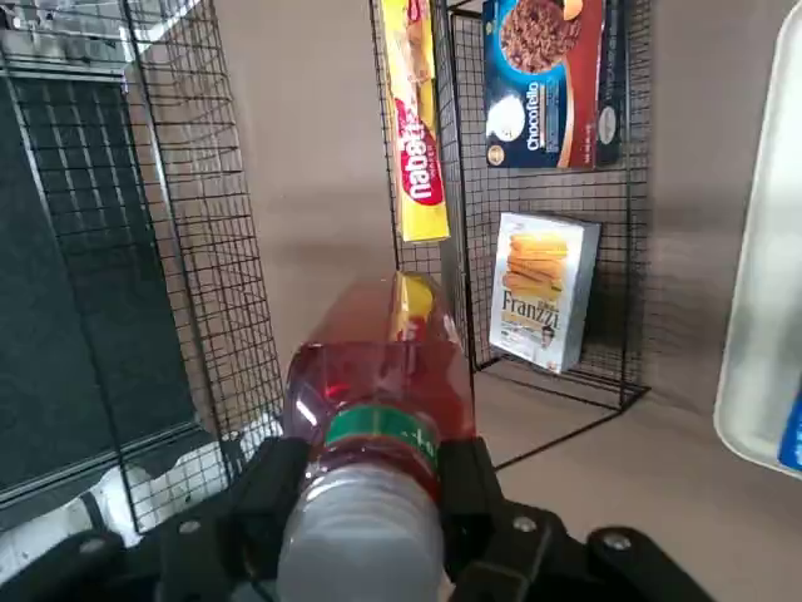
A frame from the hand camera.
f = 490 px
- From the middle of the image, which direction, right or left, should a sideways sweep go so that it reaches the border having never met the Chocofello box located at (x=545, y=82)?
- left
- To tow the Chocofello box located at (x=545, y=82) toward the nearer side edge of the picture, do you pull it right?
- yes
